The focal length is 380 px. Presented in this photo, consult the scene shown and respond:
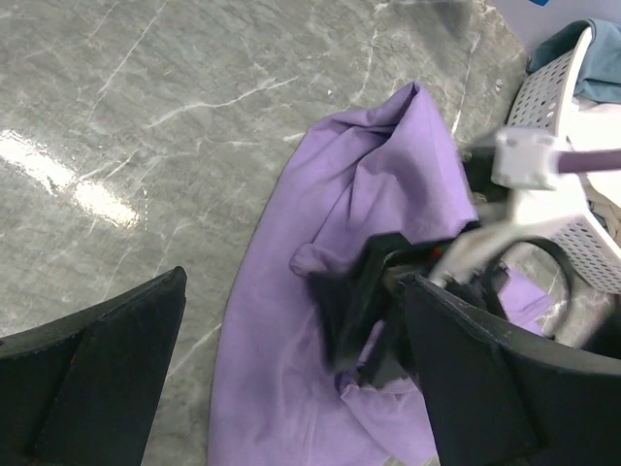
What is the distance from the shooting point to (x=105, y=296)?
23.6 cm

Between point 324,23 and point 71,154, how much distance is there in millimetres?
235

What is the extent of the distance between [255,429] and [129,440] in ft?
0.636

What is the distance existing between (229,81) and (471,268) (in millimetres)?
217

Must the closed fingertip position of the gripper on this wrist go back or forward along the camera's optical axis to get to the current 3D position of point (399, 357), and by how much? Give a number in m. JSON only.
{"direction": "forward", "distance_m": 0.052}

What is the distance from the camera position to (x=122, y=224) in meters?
0.243

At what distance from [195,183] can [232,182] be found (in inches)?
1.08

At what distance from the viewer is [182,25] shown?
271mm

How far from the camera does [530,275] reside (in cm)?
46.8

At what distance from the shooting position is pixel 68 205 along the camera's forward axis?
229mm

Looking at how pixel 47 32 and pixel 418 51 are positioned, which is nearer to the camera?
pixel 47 32

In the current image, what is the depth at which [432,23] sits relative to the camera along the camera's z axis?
0.406 m

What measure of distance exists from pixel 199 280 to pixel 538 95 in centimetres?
41.5

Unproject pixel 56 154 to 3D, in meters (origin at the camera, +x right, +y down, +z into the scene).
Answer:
(-0.153, -0.049, 0.228)

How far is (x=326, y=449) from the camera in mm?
307

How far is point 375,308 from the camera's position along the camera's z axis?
202 mm

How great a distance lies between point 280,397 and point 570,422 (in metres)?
0.260

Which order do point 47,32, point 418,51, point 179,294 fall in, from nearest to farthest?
point 179,294
point 47,32
point 418,51

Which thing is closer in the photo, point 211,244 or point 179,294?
point 179,294

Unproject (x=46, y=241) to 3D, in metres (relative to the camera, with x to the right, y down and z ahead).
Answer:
(-0.155, 0.003, 0.222)

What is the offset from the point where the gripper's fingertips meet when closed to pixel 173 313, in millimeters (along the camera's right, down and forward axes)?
(-43, 10, -13)

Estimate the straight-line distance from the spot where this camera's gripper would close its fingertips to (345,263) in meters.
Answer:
0.169

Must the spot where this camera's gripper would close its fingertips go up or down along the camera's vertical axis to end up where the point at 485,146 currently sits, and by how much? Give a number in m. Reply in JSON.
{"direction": "up", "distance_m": 0.056}

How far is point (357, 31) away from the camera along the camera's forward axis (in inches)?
13.90

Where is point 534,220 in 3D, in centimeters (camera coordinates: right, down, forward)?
(9.7, -0.6, 16.2)

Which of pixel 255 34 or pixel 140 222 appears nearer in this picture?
pixel 140 222

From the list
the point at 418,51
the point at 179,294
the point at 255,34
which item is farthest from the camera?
the point at 418,51
